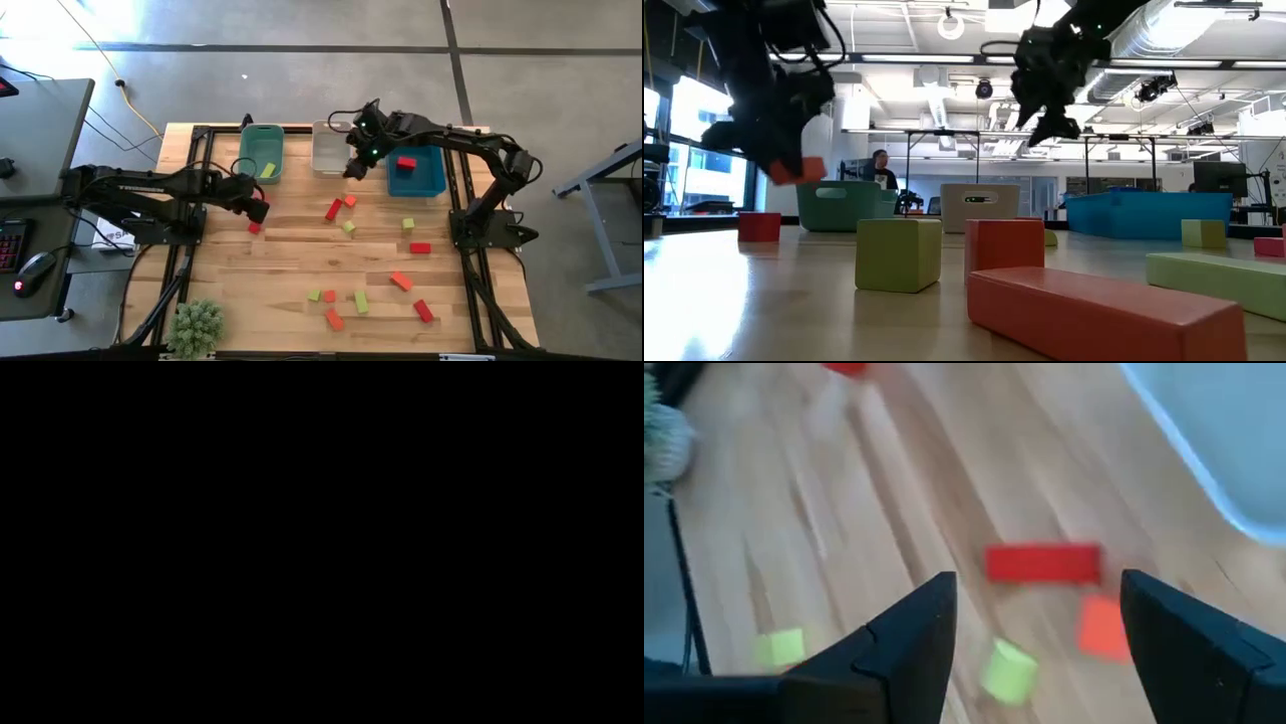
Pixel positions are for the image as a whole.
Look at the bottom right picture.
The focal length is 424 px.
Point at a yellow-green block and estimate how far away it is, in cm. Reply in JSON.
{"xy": [1009, 669], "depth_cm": 27.3}
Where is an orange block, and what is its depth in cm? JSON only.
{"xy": [1102, 628], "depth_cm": 23.1}
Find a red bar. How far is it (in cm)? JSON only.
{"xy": [1043, 563], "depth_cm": 26.9}
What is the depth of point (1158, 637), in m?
0.084
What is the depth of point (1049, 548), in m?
0.268
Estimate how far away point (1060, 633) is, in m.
0.276
